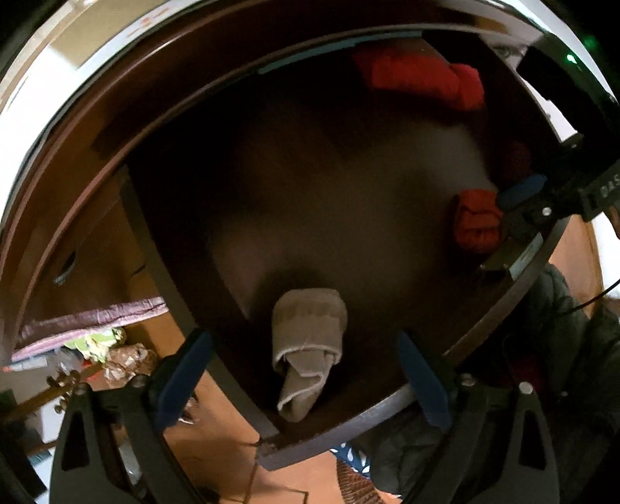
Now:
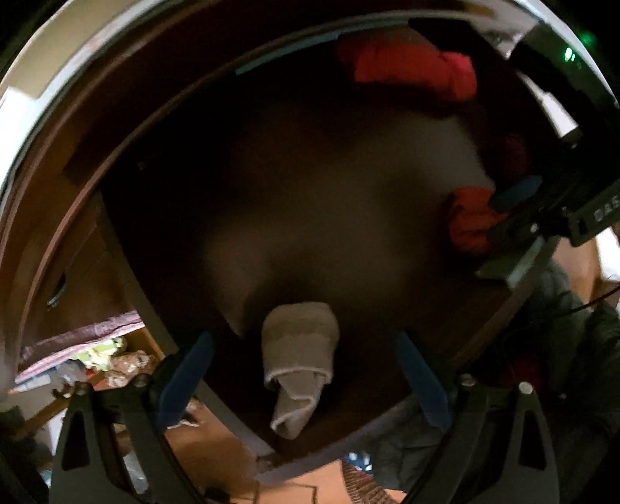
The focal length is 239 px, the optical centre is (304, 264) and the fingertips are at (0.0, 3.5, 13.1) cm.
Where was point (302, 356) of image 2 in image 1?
[312, 335]
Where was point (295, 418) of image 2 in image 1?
[302, 398]
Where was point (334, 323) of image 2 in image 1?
[343, 308]
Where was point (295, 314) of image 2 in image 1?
[306, 297]
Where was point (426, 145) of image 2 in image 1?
[434, 150]
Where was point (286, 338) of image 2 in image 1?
[297, 318]
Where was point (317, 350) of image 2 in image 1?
[327, 330]
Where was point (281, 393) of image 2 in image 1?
[290, 372]
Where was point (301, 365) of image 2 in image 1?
[311, 343]
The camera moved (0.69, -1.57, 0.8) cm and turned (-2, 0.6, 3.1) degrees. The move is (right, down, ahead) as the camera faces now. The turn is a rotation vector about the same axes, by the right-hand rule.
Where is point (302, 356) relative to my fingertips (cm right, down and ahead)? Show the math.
Same point in image 1: (312, 335)
Lens distortion: too large to triangulate
Estimated depth ≈ 12.9 cm
Right of the camera ≈ -0.1 cm
Down from the camera ≈ 5.2 cm
From the fingertips = (right, down, depth) - fingertips = (-0.1, 5.2, 12.9) - (0.0, 3.5, 13.1) = (-0.1, 1.7, -0.2) cm
Between the fingers? maybe
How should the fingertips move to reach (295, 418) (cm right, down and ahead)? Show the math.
Same point in image 1: (302, 398)
Lens distortion: too large to triangulate
Estimated depth ≈ 11.7 cm
Right of the camera ≈ -0.5 cm
Down from the camera ≈ 8.9 cm
From the fingertips = (right, down, depth) - fingertips = (-0.5, 8.9, 11.7) - (0.0, 3.5, 13.1) = (-0.5, 5.4, -1.4) cm
Between the fingers? no
